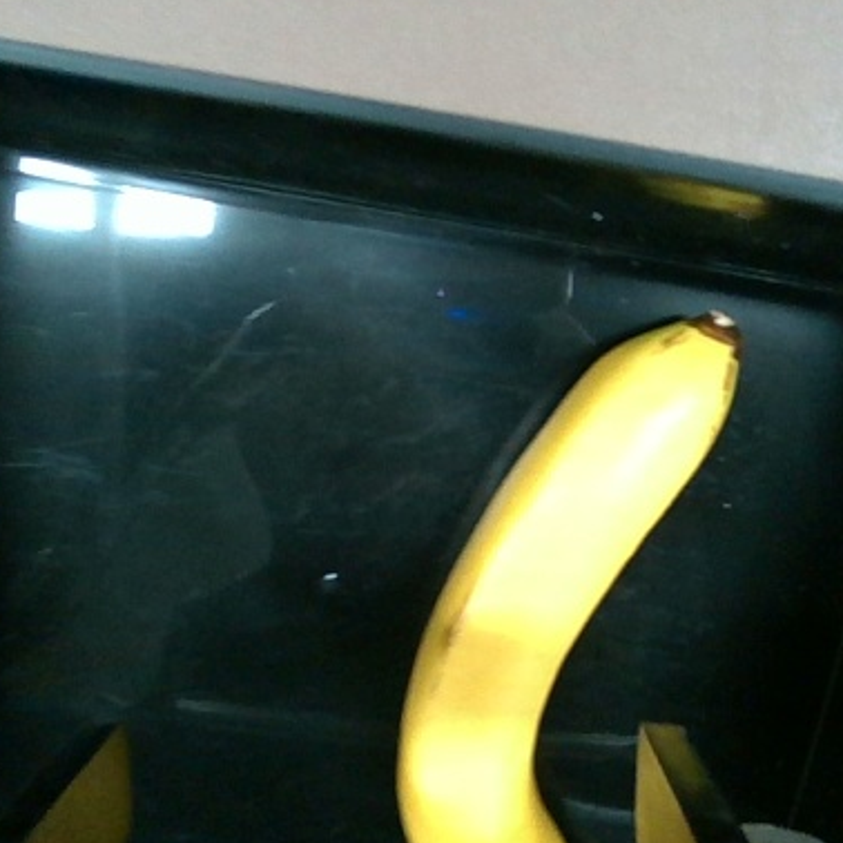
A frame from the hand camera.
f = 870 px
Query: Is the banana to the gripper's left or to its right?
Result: Right.
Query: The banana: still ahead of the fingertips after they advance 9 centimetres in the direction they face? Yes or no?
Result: No.
